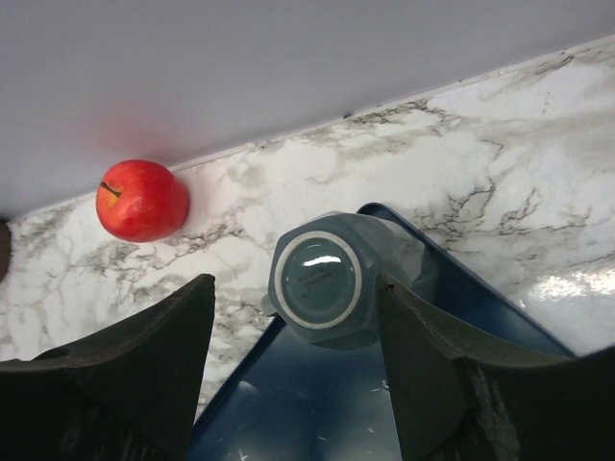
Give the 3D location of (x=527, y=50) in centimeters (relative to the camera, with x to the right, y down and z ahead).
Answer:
(14.1, -11.9, 24.3)

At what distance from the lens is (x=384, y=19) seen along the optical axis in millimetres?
208

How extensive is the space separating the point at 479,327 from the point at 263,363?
178 mm

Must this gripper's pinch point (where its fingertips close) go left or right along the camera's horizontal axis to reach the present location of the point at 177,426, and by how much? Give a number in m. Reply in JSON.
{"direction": "left", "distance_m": 0.031}

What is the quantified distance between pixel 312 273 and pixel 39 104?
0.233 metres

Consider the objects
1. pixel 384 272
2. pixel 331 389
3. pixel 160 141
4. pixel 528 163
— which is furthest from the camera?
pixel 160 141

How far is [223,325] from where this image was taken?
0.351m

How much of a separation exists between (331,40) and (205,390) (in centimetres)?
31.6

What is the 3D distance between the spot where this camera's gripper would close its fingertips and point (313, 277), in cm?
3.7

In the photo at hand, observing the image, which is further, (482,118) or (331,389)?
(331,389)

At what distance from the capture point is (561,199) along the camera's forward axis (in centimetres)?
23.4

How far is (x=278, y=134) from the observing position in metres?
0.339

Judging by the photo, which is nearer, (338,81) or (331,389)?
(338,81)

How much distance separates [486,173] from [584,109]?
0.067 m

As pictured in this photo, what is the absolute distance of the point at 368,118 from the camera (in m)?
0.299

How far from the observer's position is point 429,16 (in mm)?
208

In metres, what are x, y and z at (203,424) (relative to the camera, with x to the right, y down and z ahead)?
(-0.100, 0.179, 0.350)

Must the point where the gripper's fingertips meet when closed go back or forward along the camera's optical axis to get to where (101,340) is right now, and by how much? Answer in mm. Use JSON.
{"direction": "back", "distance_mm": 66}

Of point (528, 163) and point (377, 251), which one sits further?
point (528, 163)

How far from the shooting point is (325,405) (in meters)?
0.297

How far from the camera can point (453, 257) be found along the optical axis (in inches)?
10.17

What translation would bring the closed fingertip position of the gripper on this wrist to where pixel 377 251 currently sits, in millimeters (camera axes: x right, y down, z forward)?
(38, -11, 30)

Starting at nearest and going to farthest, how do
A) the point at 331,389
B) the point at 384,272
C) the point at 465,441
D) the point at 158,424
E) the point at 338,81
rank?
the point at 465,441, the point at 158,424, the point at 384,272, the point at 338,81, the point at 331,389

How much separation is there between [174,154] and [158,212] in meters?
0.071

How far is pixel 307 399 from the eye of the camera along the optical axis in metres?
0.304

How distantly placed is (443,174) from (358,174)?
0.212 feet

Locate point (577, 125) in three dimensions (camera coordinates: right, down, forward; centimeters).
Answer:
(16.7, -6.7, 23.4)
